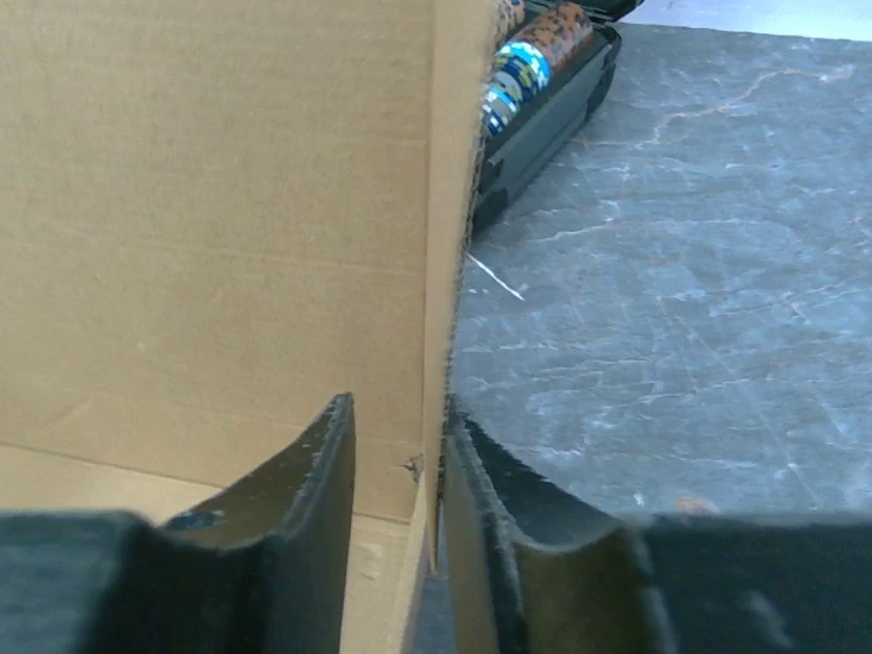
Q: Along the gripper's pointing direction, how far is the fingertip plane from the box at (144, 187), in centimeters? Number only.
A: 5.1
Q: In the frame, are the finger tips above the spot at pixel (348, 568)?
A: yes
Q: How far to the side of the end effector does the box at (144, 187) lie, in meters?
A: left 0.067
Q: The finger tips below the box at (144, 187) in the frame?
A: yes
